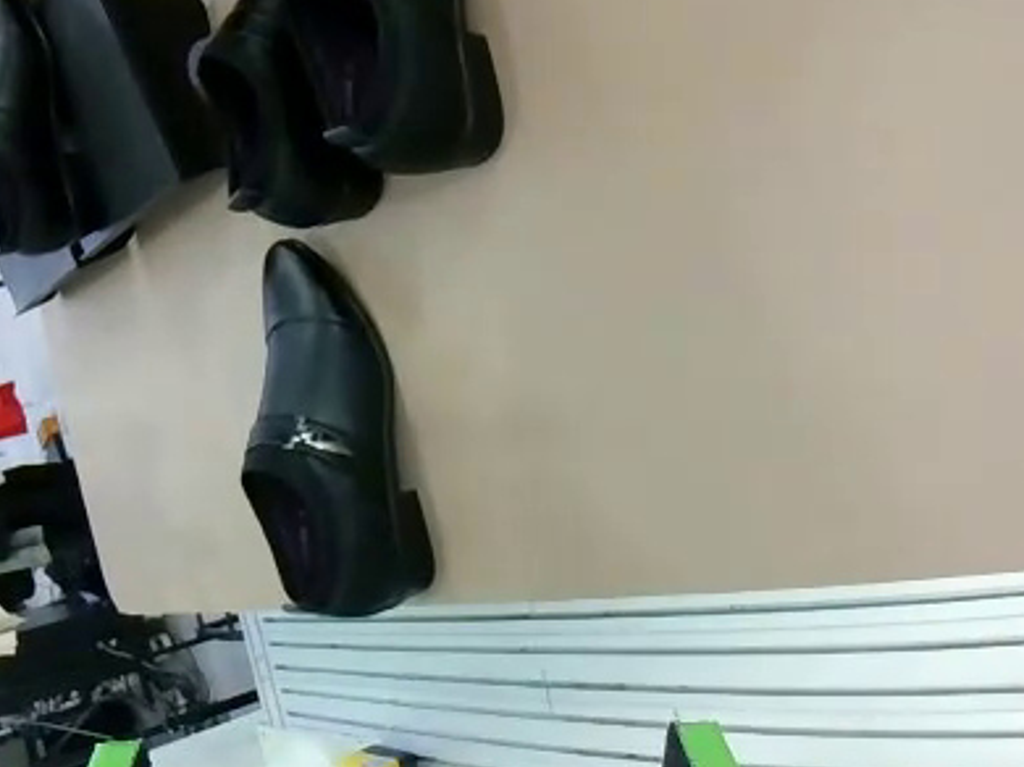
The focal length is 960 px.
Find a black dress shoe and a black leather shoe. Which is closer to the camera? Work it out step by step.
Black dress shoe: pixel (321, 468), depth ≈ 62.5 cm
Black leather shoe: pixel (6, 140), depth ≈ 73.2 cm
Compare the depths: 62.5 < 73.2
Closer to the camera: black dress shoe
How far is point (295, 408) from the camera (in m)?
0.639
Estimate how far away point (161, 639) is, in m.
3.330
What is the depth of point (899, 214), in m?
0.366
